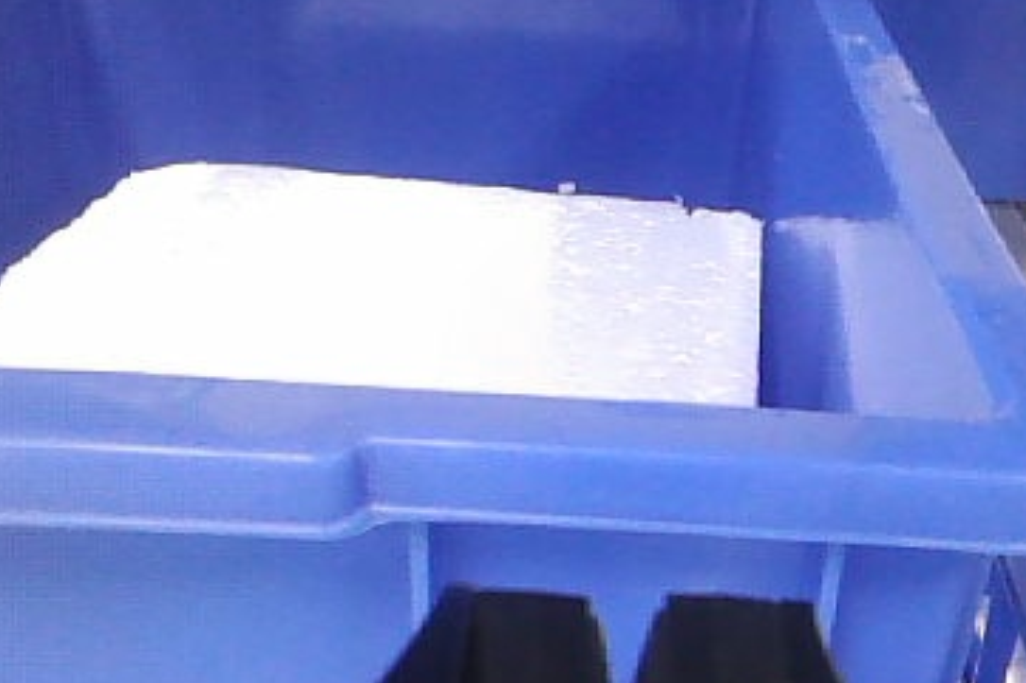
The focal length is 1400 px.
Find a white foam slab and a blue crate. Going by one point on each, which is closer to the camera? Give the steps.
White foam slab: at (361, 290), depth ≈ 45.6 cm
Blue crate: at (420, 471), depth ≈ 20.4 cm
Compare the depths: 20.4 < 45.6
Answer: blue crate
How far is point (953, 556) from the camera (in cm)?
23.0
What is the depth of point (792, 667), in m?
0.104
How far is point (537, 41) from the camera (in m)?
0.631
